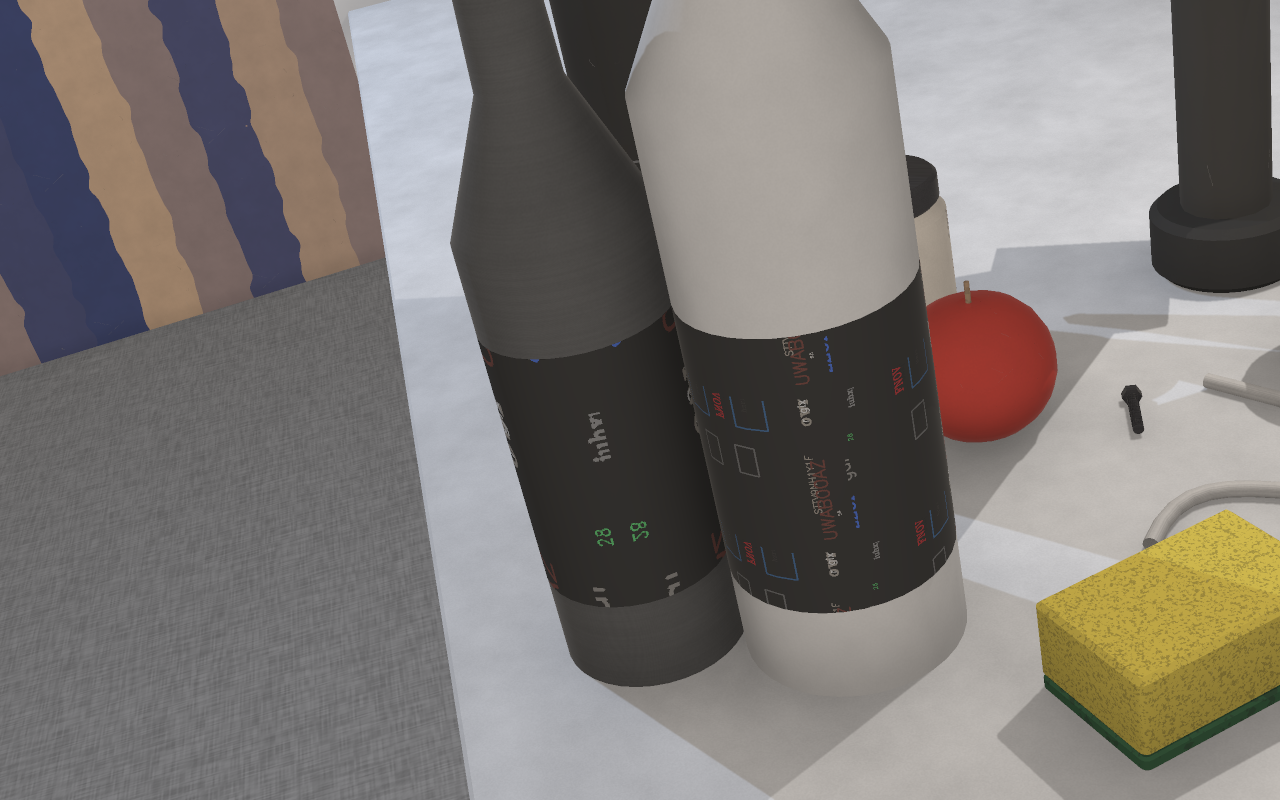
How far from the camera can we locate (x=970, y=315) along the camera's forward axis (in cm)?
70.3

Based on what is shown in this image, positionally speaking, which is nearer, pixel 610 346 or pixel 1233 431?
pixel 610 346

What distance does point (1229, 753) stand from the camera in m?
0.54

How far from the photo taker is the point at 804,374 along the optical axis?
0.54m

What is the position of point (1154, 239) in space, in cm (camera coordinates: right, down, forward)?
(26.2, -8.2, 81.8)

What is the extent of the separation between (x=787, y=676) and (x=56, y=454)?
264.8 centimetres

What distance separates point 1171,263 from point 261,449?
225.0 cm

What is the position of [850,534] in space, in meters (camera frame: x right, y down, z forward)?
(0.074, 0.047, 0.566)

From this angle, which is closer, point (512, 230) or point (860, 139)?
point (860, 139)

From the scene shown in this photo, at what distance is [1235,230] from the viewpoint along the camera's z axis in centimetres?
78.3

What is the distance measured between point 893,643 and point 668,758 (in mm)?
93

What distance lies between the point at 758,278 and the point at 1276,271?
1.275 ft

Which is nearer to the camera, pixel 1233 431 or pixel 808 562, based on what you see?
pixel 808 562

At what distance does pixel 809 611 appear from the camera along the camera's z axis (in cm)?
58.7

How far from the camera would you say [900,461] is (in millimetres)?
560

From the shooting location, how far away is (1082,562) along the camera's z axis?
2.111ft

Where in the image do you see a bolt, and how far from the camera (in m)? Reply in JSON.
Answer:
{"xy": [1132, 402], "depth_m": 0.723}

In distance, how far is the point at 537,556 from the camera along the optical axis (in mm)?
727
